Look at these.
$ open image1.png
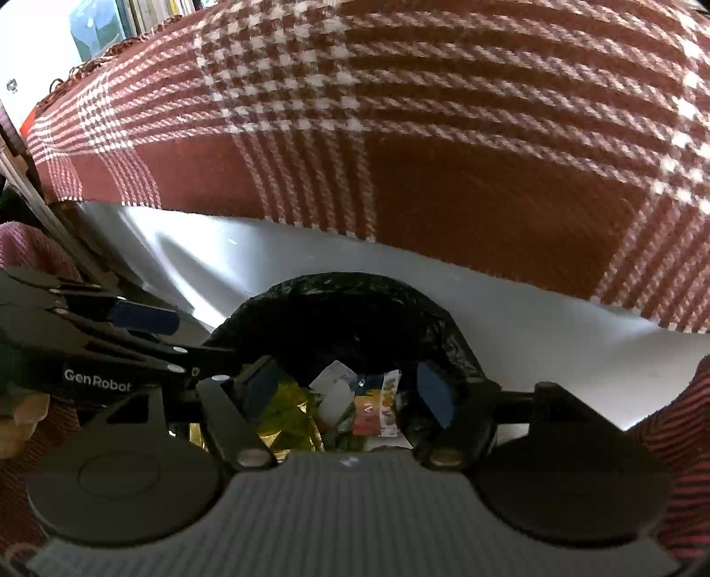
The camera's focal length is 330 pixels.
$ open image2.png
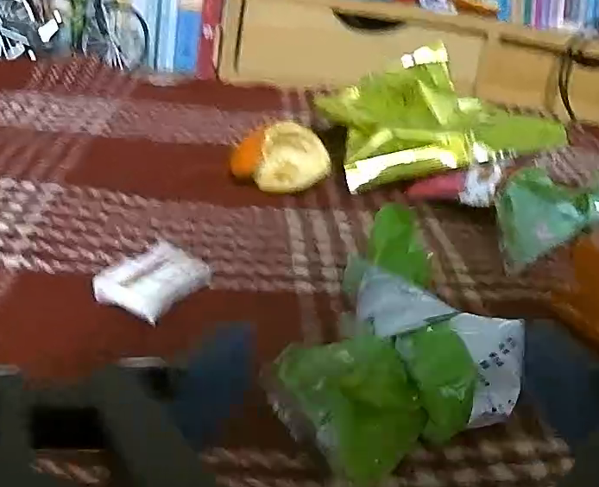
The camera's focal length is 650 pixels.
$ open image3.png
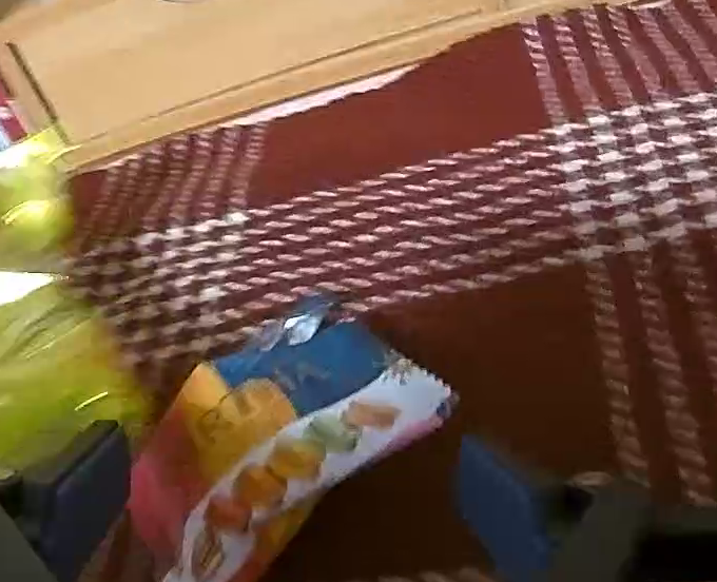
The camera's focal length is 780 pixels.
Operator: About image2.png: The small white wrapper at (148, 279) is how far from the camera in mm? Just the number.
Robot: 237
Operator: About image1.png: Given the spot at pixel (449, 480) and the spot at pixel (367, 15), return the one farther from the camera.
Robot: spot at pixel (367, 15)
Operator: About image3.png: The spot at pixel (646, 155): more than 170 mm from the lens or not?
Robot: yes
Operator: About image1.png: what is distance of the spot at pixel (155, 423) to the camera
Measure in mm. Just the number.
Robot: 60
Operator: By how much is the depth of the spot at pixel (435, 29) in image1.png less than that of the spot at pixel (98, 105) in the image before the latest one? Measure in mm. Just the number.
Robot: 348
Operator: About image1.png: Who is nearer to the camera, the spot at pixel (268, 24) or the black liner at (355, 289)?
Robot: spot at pixel (268, 24)
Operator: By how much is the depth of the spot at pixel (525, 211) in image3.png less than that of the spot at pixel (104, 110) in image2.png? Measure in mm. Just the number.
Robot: 183
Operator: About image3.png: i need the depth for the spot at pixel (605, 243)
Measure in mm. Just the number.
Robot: 216
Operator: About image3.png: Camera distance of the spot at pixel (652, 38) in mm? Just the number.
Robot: 281
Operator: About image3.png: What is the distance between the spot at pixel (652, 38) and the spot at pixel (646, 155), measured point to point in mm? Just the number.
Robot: 75
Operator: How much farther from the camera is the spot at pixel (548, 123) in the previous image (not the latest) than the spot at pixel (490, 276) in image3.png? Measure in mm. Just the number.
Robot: 144
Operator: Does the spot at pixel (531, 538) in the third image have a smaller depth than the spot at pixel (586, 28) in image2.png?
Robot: yes
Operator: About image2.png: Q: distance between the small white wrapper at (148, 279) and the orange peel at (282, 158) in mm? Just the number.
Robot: 137
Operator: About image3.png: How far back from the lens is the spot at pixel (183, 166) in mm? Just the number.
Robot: 336
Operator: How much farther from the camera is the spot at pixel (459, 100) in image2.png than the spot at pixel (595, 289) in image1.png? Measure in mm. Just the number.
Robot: 285
